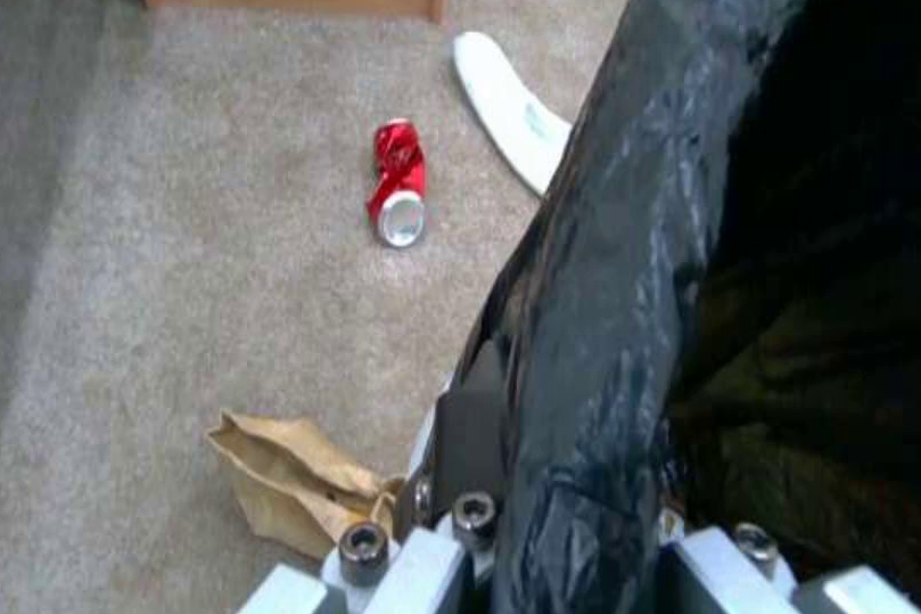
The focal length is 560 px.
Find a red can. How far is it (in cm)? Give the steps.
Position in the image: (396, 180)
Edge pixels: (376, 183), (425, 184)
Apparent size = sqrt((425 - 376)^2 + (184 - 183)^2) = 49 px
True size ≈ 5.5 cm
Distance from the camera = focal length * true size / apparent size = 560 * 5.5 / 49 = 62.9 cm
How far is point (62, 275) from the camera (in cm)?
54.8
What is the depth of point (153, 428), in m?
0.501
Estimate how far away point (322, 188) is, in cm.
64.3
